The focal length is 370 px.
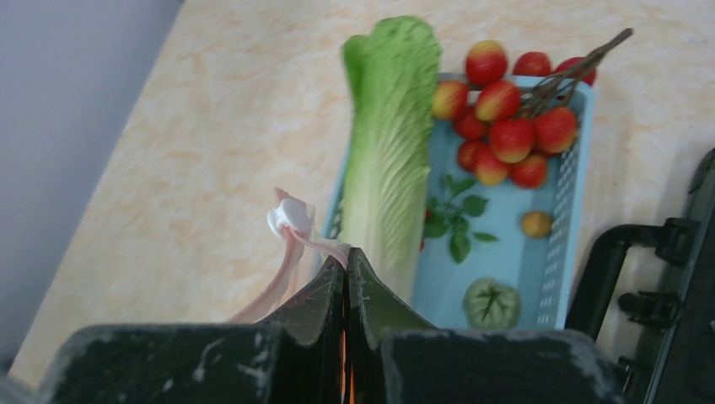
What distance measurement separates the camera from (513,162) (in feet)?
1.080

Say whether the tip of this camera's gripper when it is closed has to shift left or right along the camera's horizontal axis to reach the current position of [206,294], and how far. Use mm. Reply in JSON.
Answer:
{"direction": "left", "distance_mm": 188}

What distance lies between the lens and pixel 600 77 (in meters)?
0.397

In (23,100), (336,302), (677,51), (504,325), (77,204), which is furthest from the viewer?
(77,204)

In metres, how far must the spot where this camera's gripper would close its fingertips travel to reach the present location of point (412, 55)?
0.224

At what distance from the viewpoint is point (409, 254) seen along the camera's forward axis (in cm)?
32.9

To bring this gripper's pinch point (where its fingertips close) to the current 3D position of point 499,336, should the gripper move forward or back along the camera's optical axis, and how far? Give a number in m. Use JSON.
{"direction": "back", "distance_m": 0.115}

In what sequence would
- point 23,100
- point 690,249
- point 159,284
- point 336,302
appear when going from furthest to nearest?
point 23,100 > point 159,284 > point 690,249 > point 336,302

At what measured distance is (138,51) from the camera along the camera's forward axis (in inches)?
26.52

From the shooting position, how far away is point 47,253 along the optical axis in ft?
1.950

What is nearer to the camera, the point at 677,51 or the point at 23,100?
the point at 677,51

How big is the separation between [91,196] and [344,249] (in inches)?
26.92

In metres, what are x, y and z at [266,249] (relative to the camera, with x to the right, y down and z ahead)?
(-0.114, 0.056, 0.457)

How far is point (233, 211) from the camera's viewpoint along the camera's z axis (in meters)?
0.490

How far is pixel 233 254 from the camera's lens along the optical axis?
1.538 ft

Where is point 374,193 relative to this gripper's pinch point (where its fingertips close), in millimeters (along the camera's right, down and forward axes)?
(18, -30, 159)

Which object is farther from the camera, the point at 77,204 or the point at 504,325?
the point at 77,204

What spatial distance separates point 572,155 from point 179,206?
49.3 cm

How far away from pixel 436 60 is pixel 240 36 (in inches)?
16.24

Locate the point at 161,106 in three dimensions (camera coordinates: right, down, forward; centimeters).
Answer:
(-32.6, -16.3, 60.2)

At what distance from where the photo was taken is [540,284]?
1.142 ft

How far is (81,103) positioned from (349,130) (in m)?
0.476

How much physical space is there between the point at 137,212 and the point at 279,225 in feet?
1.652

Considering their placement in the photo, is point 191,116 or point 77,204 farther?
point 77,204

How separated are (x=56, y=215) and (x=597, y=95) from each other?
79.9 centimetres

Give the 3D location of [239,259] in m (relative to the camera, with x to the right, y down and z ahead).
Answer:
(-0.150, 0.070, 0.464)

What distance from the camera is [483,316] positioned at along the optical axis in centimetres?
35.7
